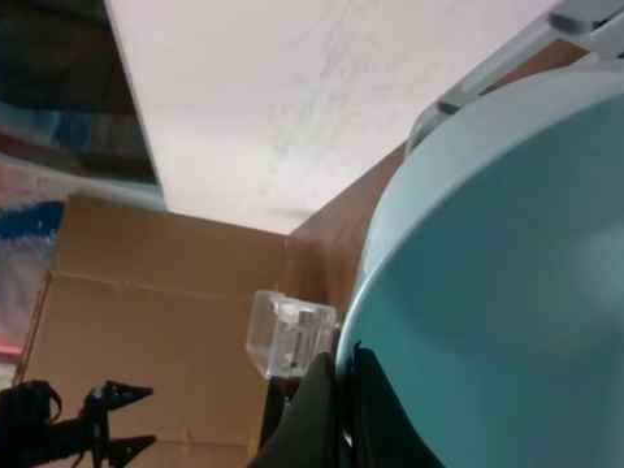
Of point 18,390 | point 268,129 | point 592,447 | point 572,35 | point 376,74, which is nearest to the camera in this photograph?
point 592,447

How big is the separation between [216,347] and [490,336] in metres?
1.156

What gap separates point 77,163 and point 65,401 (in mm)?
608

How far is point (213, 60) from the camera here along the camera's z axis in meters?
0.456

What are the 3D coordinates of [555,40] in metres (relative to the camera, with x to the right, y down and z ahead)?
(0.115, -0.091, 0.190)

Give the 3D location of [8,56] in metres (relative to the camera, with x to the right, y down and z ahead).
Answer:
(-0.773, -0.454, 1.113)

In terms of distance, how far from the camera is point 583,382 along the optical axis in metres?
0.133

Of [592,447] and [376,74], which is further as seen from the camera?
[376,74]

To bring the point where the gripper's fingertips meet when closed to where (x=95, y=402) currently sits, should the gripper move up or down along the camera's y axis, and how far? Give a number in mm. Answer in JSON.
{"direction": "down", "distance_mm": 246}

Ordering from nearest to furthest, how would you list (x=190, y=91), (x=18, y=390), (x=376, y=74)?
(x=376, y=74), (x=190, y=91), (x=18, y=390)

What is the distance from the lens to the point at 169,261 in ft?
3.987

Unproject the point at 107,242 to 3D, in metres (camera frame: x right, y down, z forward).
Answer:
(-0.556, 0.023, 1.181)

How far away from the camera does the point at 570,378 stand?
0.134m

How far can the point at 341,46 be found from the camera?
0.395 m

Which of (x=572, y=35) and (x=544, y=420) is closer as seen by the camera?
(x=544, y=420)

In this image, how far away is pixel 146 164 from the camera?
3.604 ft

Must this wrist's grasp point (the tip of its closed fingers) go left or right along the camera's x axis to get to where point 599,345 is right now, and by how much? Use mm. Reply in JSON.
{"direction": "right", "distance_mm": 89}

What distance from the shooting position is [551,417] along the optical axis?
0.437 ft

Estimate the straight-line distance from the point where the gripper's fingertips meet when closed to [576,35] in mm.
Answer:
188

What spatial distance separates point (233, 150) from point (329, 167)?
0.159 m

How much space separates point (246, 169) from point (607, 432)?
27.84 inches

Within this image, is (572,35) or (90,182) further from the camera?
(90,182)

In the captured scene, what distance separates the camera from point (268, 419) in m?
0.893

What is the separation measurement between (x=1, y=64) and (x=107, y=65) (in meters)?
0.240

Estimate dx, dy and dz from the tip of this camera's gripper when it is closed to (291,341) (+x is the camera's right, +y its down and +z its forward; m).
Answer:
(-0.036, 0.132, 0.564)

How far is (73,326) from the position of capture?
1.122 meters

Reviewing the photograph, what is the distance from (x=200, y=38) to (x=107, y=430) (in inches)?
25.52
